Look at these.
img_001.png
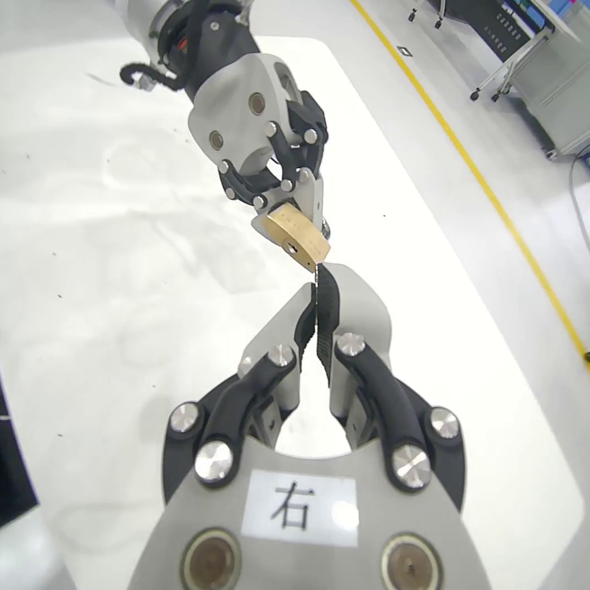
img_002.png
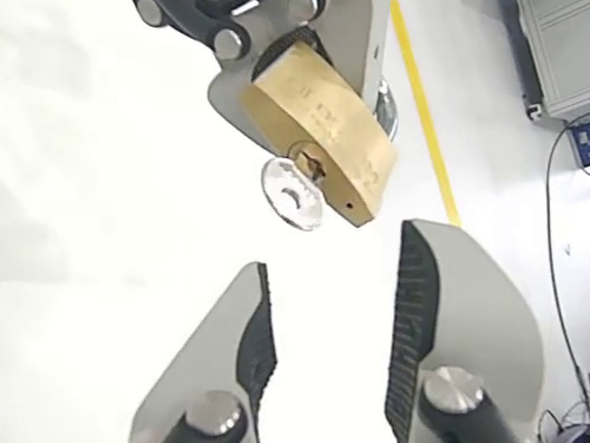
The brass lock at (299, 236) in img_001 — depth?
The brass lock at (299, 236) in img_001 is at a depth of 17.7 centimeters.
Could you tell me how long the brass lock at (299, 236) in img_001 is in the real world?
End to end, the brass lock at (299, 236) in img_001 spans about 4.9 centimeters.
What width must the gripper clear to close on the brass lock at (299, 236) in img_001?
To grasp the brass lock at (299, 236) in img_001, the gripper must open about 2.6 centimeters.
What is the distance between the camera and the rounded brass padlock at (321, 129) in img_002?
Seen from the camera, the rounded brass padlock at (321, 129) in img_002 lies at a depth of 14.3 centimeters.
